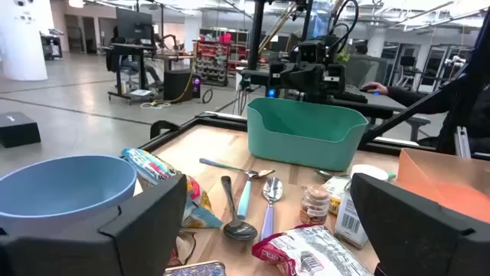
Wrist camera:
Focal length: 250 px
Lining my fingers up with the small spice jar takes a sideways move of 8.9 centimetres to the right.
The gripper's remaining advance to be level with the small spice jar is 21.2 centimetres.
